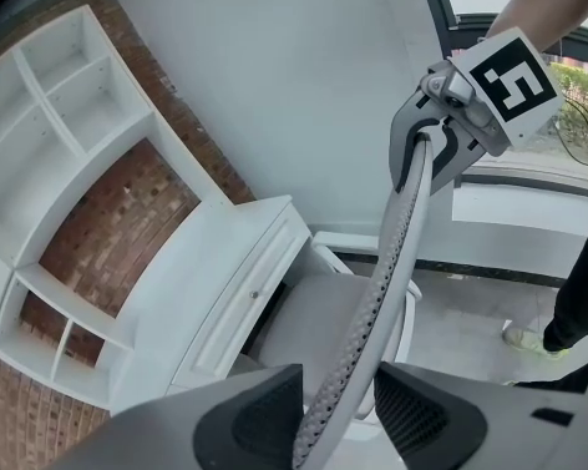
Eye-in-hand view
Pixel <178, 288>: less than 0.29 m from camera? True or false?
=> false
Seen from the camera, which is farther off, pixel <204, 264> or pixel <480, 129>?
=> pixel <204, 264>
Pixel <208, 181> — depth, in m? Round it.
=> 0.78
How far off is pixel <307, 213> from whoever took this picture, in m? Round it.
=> 1.13
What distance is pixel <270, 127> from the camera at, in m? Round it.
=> 0.81
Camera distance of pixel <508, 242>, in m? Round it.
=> 0.48
